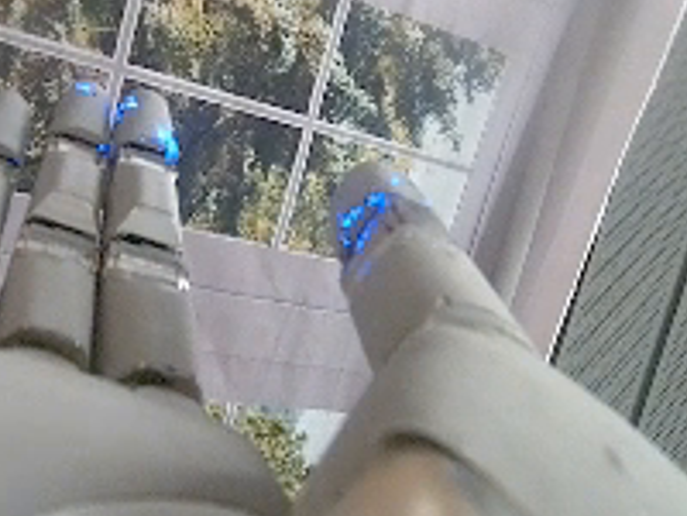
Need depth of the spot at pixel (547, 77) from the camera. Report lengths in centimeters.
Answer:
86.6 cm.
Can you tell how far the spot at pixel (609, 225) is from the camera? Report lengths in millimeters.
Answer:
1723 mm.
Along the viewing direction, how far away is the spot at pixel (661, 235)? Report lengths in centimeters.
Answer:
164.8 cm.
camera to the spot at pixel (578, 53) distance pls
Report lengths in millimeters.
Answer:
875 mm.
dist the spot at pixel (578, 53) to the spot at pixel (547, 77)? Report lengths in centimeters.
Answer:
4.2 cm.
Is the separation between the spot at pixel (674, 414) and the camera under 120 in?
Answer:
Yep.
